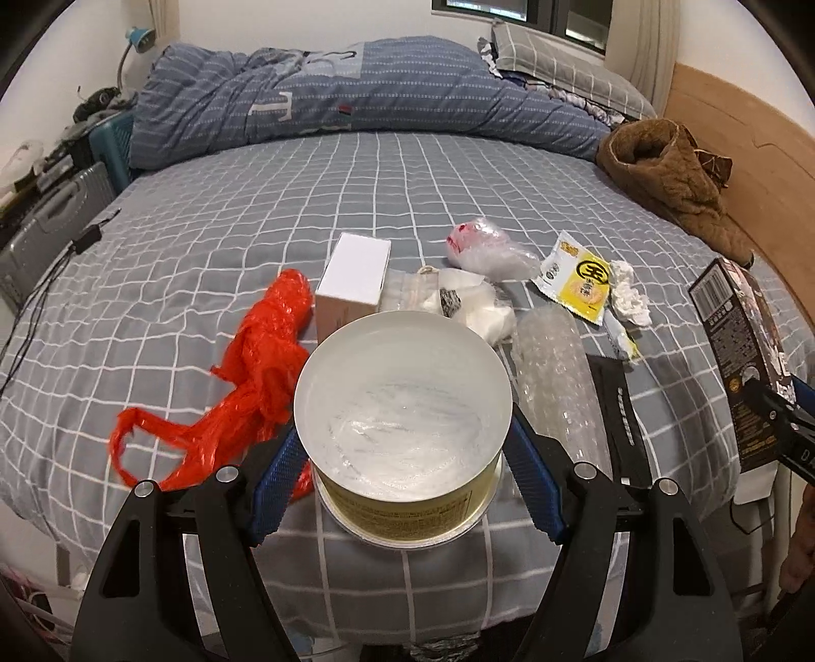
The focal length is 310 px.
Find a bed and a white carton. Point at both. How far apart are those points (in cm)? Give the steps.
Bed: pixel (407, 178), depth ≈ 49.8 cm
White carton: pixel (353, 280), depth ≈ 19.8 cm
Difference in the image plane ≈ 24.0 cm
Depth difference = 49.8 − 19.8 = 30.0 cm
Distance = √(difference in the image plane² + depth difference²) = √(24.0² + 30.0²) = 38.4 cm
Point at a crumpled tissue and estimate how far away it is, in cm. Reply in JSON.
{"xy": [629, 298], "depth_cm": 26.6}
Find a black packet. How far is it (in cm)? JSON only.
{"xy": [618, 413], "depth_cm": 19.7}
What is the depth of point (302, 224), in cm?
36.5
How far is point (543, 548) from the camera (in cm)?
14.6
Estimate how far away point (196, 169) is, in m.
0.591
